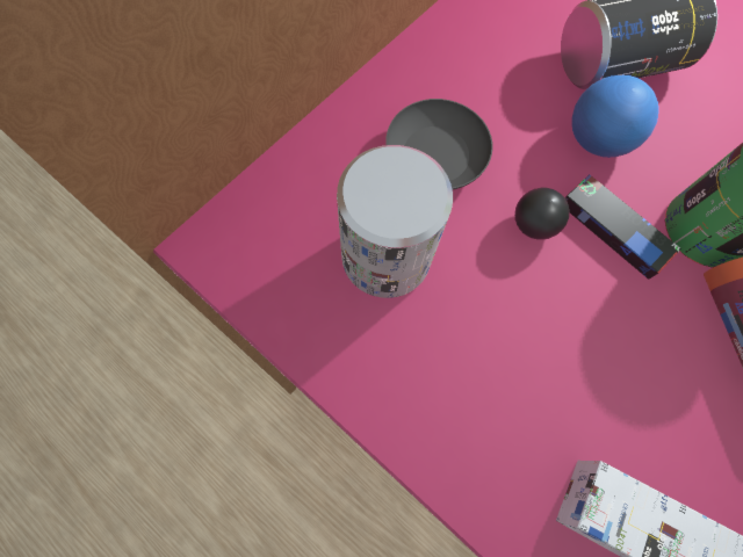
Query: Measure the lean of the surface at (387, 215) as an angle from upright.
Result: about 90°
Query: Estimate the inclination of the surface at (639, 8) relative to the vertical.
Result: about 85°
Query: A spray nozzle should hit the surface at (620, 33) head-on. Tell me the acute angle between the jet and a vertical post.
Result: about 32°
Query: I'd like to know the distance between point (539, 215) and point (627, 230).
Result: about 0.08m
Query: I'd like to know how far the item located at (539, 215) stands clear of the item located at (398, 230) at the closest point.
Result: about 0.07m
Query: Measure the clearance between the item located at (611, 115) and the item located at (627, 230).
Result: about 0.02m
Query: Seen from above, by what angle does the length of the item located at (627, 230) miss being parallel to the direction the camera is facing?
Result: about 47°
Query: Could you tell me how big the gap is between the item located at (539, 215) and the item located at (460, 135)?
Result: about 0.04m
